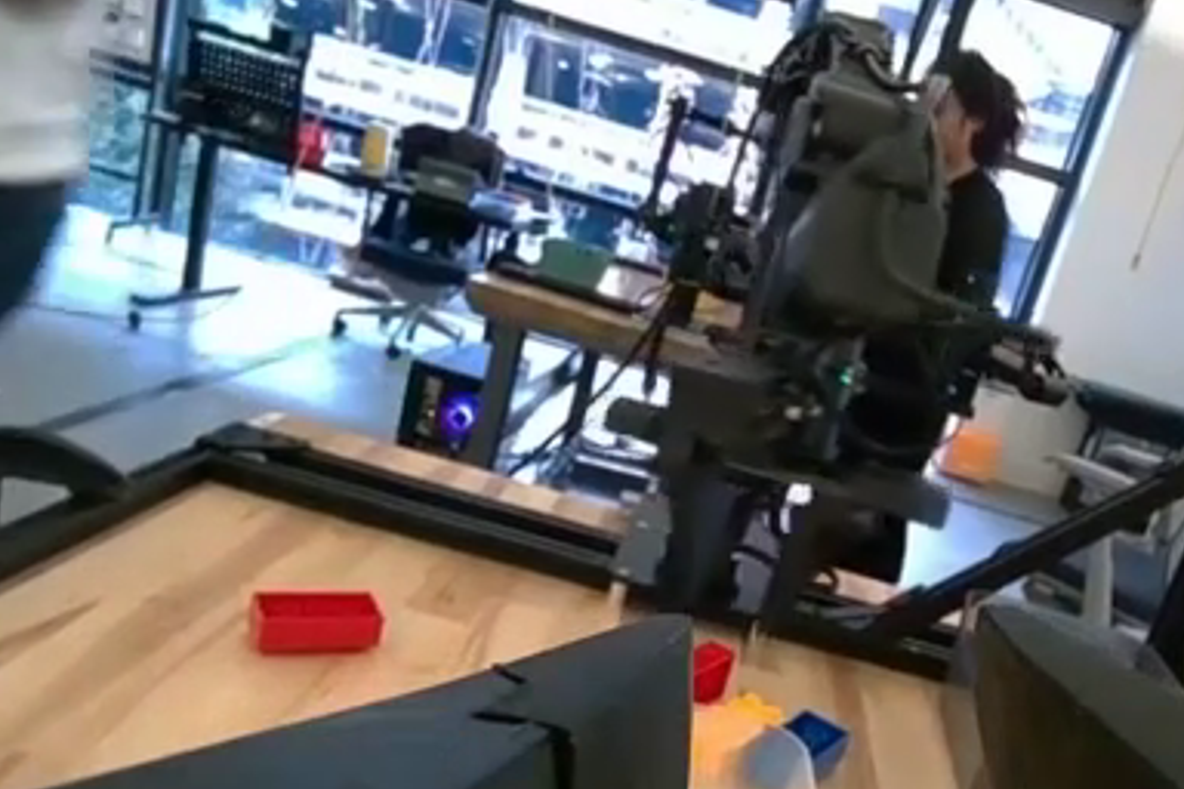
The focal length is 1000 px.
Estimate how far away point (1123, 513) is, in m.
0.727
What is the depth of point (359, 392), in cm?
373.7
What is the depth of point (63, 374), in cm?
308.0
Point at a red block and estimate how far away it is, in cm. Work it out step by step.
Location: (309, 624)
Edge pixels: (251, 624), (383, 624)
Span in the image = 383 - 251 = 132 px
Actual span ≈ 6.8 cm
Distance from the camera = focal length · actual span / span in the image = 1000 · 6.8 / 132 = 51.5 cm
